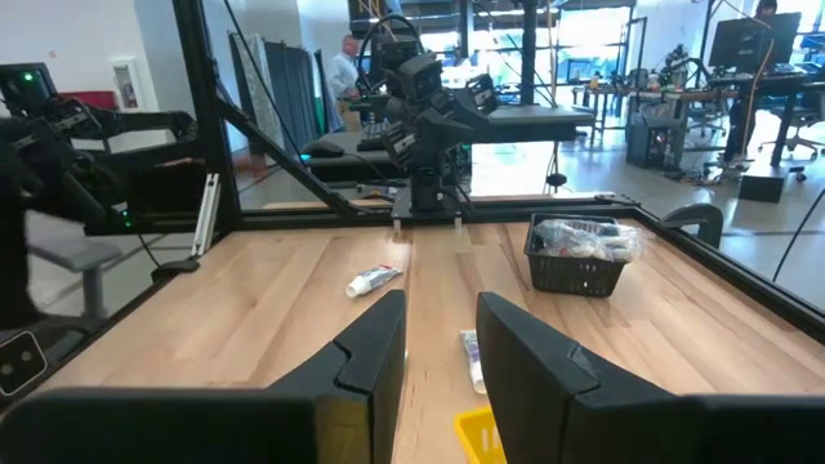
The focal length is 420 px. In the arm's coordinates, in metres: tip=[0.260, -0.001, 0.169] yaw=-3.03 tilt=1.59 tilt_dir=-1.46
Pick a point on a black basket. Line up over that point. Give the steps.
Black basket: pixel (574, 276)
Going straight down, the gripper lands: below the image
Error right in the image ≈ 0.170 m
Error up in the image ≈ 0.335 m
Image right, in the arm's axes = (cos(yaw), sin(yaw)) = (cos(-3.03), sin(-3.03)) = (-0.994, -0.111)
Image up, in the arm's axes = (-sin(yaw), cos(yaw)) = (0.111, -0.994)
Move = error right × image right + error up × image up = 0.170 × (-0.994, -0.111) + 0.335 × (0.111, -0.994) = (-0.132, -0.352) m
New position = tip + move = (0.260, -0.001) + (-0.132, -0.352) = (0.128, -0.353) m
Length of the move = √((-0.132)² + (-0.352)²) = 0.376 m
Already lined up (within 0.02 m)? 0.376 ≥ 0.02, so no
